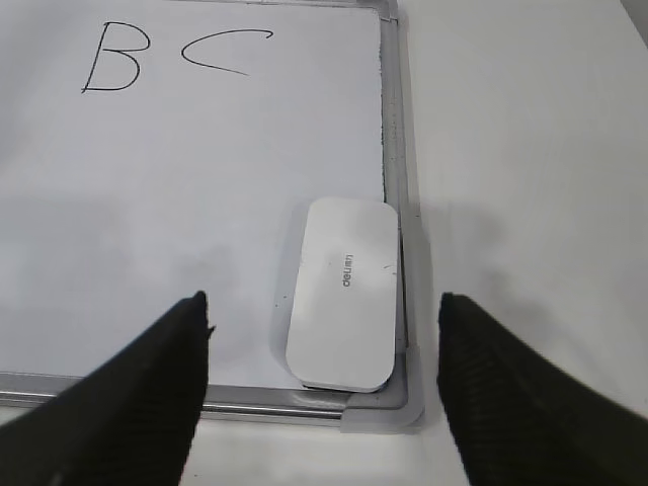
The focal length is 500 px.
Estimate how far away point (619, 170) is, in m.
0.418
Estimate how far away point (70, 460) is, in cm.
6.0
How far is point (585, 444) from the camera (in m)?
0.064
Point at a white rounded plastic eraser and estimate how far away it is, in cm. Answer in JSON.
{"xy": [343, 294], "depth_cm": 29.7}
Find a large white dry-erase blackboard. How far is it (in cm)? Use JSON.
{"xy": [397, 152], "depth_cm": 41.9}
